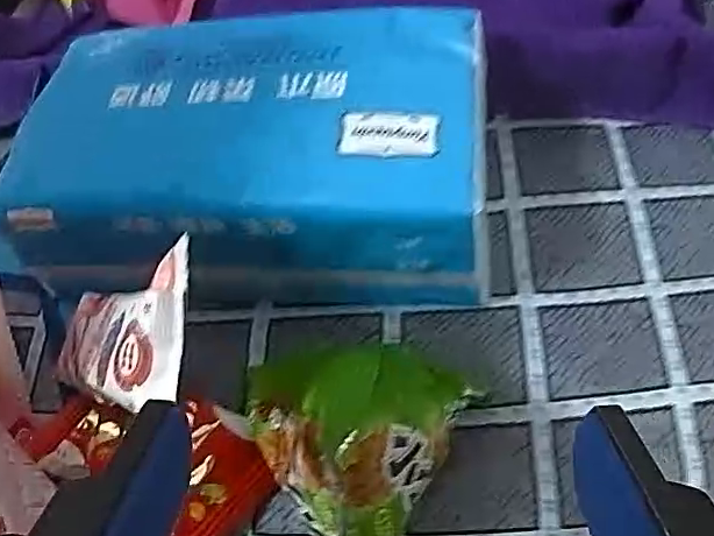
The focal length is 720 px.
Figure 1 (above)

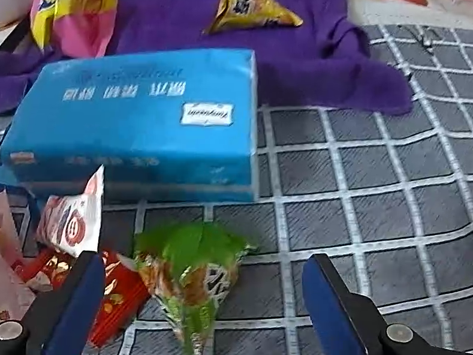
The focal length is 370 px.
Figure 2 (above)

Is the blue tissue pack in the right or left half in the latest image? left
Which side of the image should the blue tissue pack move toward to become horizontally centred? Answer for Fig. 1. right
